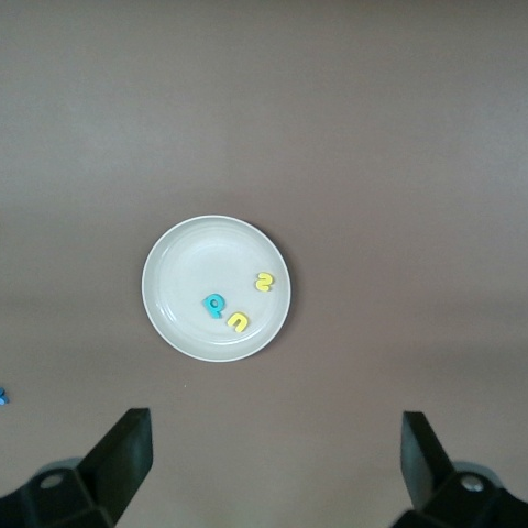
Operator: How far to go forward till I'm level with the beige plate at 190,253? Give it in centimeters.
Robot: 41.7 cm.
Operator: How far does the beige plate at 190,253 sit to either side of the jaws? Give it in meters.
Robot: Should be 0.144 m to the left.
